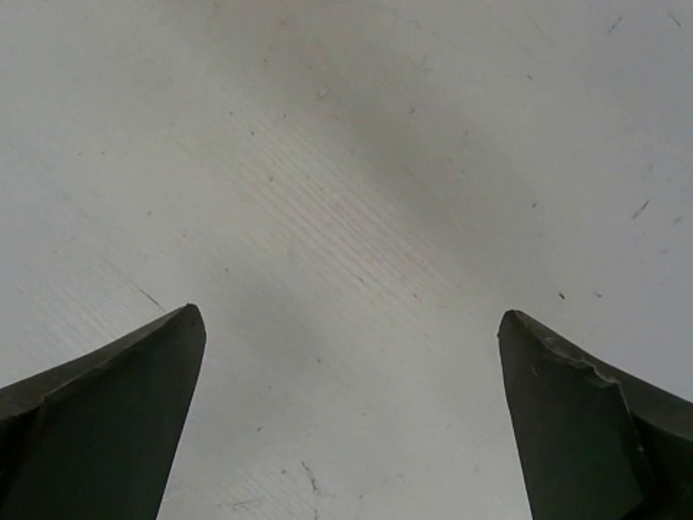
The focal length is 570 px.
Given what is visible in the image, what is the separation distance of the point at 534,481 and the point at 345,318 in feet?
0.560

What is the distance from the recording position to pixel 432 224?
290 mm

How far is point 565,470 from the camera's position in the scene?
0.099m

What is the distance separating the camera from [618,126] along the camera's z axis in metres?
0.306

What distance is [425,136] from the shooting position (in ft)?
0.951

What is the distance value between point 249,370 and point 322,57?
15.9 centimetres

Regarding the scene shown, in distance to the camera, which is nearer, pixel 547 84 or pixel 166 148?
pixel 166 148

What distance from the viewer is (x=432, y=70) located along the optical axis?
0.954 feet

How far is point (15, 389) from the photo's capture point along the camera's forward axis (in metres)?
0.093

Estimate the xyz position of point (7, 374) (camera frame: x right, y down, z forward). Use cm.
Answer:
(-15.3, 5.2, 26.1)

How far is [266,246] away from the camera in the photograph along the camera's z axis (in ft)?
0.912

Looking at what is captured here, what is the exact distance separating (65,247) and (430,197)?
6.94 inches

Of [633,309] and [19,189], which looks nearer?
[19,189]

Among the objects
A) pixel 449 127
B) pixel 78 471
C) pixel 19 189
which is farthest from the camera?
pixel 449 127

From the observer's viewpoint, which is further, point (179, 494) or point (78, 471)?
point (179, 494)

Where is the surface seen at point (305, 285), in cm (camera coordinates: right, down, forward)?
(-2.0, 1.2, 28.0)

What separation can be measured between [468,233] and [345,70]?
104 mm

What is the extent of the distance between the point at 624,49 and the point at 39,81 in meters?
0.301

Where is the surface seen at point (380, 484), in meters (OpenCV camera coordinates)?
(0.017, 0.113, 0.284)

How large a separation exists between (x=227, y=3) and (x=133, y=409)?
22.8 cm

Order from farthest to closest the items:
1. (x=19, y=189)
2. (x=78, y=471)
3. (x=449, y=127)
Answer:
(x=449, y=127), (x=19, y=189), (x=78, y=471)

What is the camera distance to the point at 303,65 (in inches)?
11.07

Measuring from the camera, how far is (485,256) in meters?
0.294
